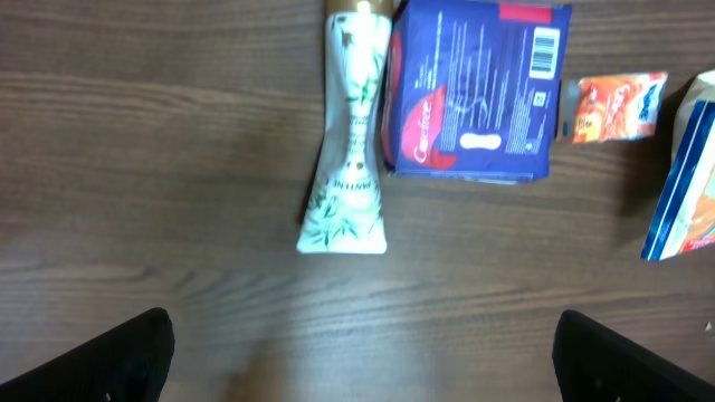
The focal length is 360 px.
How far is the snack packet near (609, 106) from the end effector fingertips, in metres?
Answer:
0.295
Relative to the gripper's current aim, how far over and up or down is the blue pack near (477, 51), in metres? Positive means right and down.
Answer:
0.080, -0.056
Looking at this frame, should the TCP go left to align with the white tube near (343, 228)?
Answer:
yes
How much further along its pointing direction must the tool tip go to reach the level of the blue pack near (477, 51), in metres?
Answer:
0.192
How far does the hand need to go straight ahead to be even with the white tube near (343, 228), in metres?
Answer:
0.189
